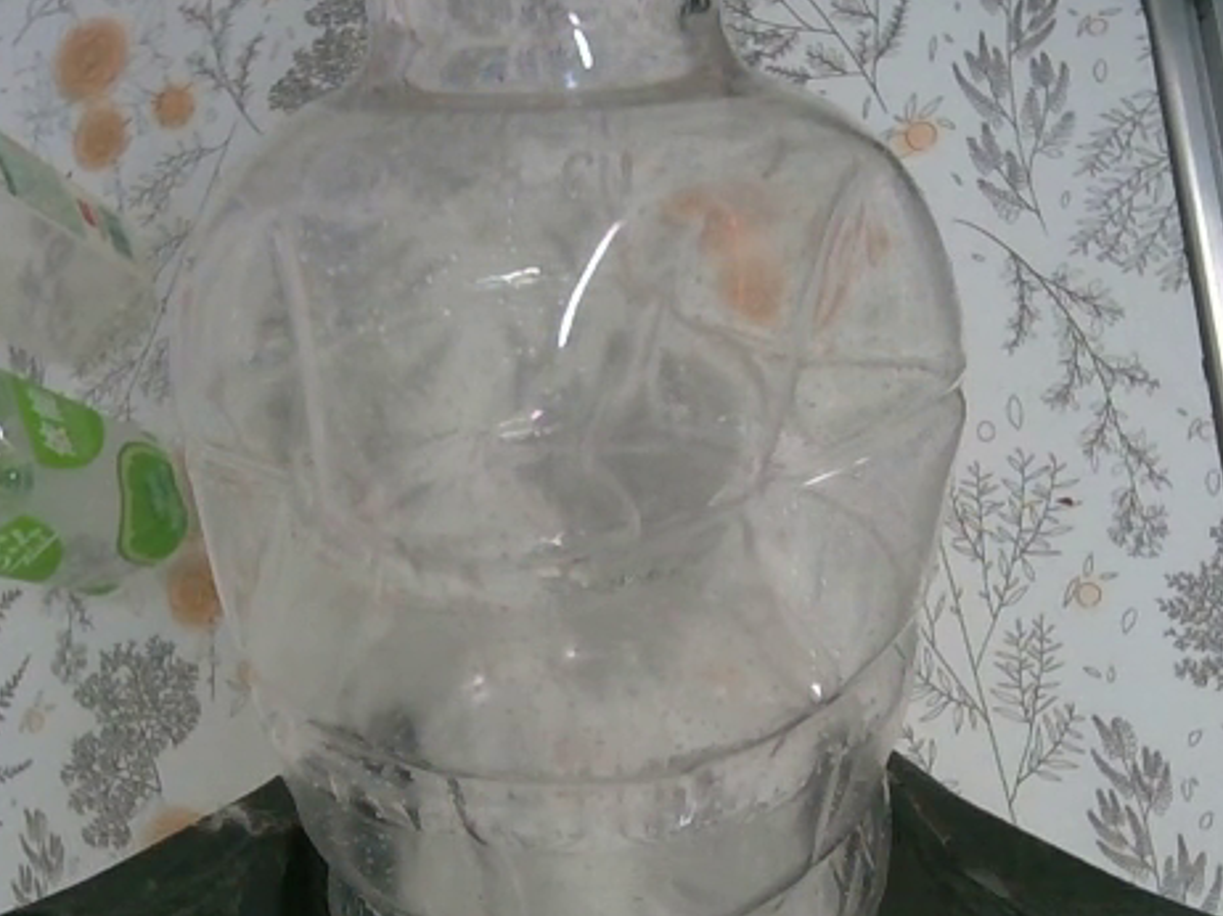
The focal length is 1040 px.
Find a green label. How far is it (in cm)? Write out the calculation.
Position in the image: (154, 514)
Edge pixels: (152, 445), (155, 561)
Apparent span = √((155 − 152)² + (561 − 445)²) = 116 px
Actual span ≈ 4.3 cm
Depth = focal length × actual span ÷ apparent span = 1040 × 4.3 ÷ 116 = 38.6 cm
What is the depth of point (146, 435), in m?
0.389
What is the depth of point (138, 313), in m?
0.440
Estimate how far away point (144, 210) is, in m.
0.446
